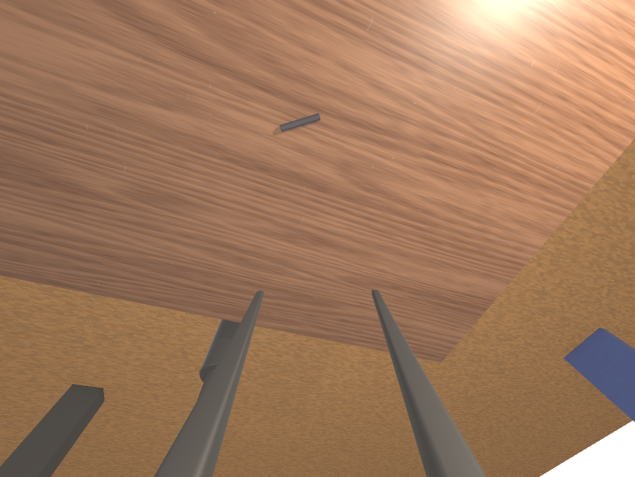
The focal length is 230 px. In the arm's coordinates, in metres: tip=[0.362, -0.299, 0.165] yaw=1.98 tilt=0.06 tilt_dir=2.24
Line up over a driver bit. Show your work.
Driver bit: pixel (300, 122)
Where the gripper would land: (308, 189)
Error right in the picture ≈ -0.008 m
Error up in the picture ≈ 0.094 m
Picture right, in the arm's axes = (cos(yaw), sin(yaw)) = (cos(1.98), sin(1.98)) = (-0.398, 0.917)
Picture up, in the arm's axes = (-sin(yaw), cos(yaw)) = (-0.917, -0.398)
Move = error right × picture right + error up × picture up = -0.008 × (-0.398, 0.917) + 0.094 × (-0.917, -0.398) = (-0.083, -0.045) m
Target = tip + move = (0.362, -0.299) + (-0.083, -0.045) = (0.279, -0.344) m
Distance to move = √((-0.083)² + (-0.045)²) = 0.094 m
Already lined up (within 0.02 m)? 0.094 ≥ 0.02, so no
